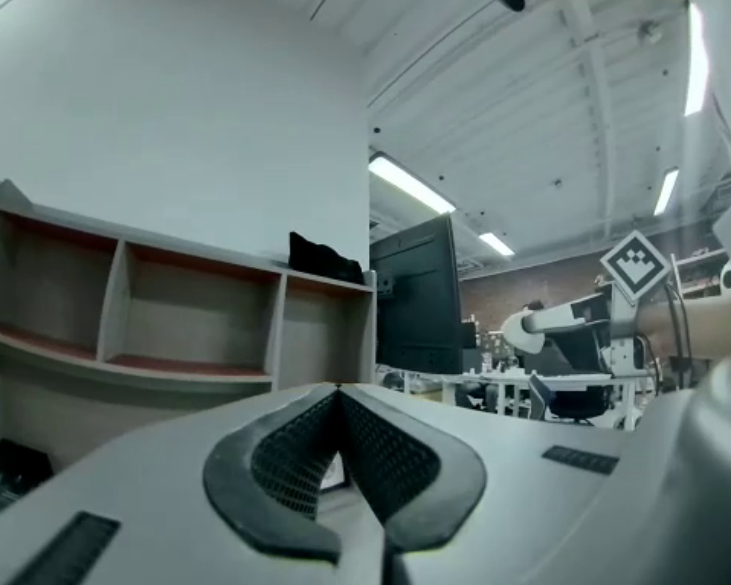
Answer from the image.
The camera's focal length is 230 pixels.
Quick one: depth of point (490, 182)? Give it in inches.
97.0
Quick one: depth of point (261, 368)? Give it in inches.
18.9
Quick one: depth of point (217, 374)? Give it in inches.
14.1
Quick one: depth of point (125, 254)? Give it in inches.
10.7
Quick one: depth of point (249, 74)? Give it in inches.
21.2
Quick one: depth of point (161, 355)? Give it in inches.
14.8
